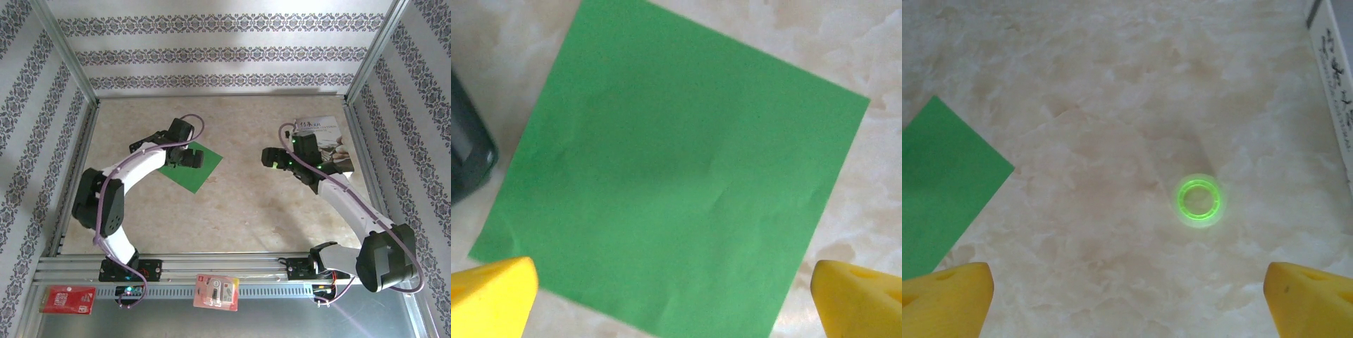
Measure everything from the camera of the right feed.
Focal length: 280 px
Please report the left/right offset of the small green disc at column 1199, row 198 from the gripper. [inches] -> right: 2.5 in
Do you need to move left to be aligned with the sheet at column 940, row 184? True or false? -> true
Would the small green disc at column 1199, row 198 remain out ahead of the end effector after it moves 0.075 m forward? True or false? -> true
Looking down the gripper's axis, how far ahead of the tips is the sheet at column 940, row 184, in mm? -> 227 mm
